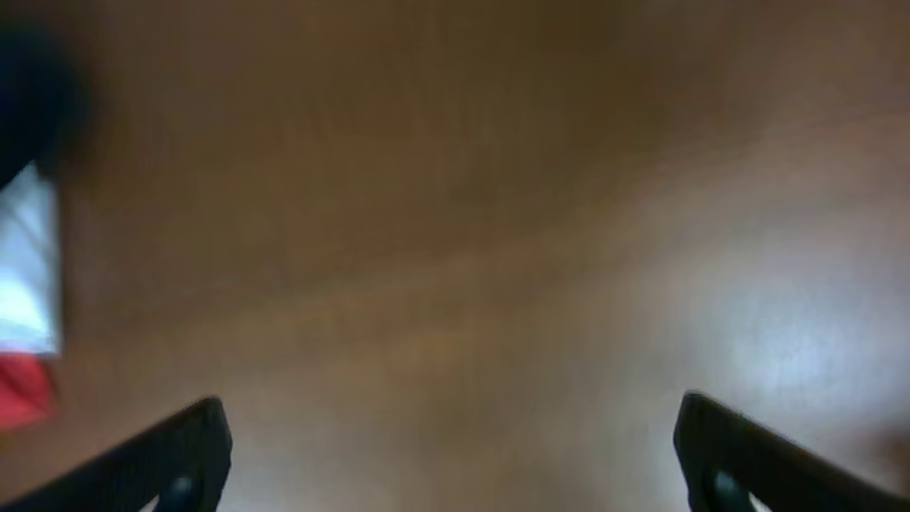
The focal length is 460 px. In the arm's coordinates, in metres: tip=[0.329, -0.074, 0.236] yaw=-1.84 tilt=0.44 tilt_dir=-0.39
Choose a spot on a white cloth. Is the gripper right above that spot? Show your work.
White cloth: pixel (30, 241)
Spot straight below the gripper: (436, 294)
Error right in the picture: about -0.267 m
Error up in the picture: about 0.037 m
Picture right, in the arm's axes = (cos(yaw), sin(yaw)) = (cos(-1.84), sin(-1.84)) = (-0.266, -0.964)
Picture up, in the arm's axes = (-sin(yaw), cos(yaw)) = (0.964, -0.266)
Move = error right * picture right + error up * picture up = -0.267 * (-0.266, -0.964) + 0.037 * (0.964, -0.266) = (0.107, 0.248) m
Goal = tip + move = (0.329, -0.074) + (0.107, 0.248) = (0.436, 0.174) m
Length of the move = sqrt(0.107^2 + 0.248^2) = 0.270 m
Lined up (within 0.02 m)? 0.270 >= 0.02, so no
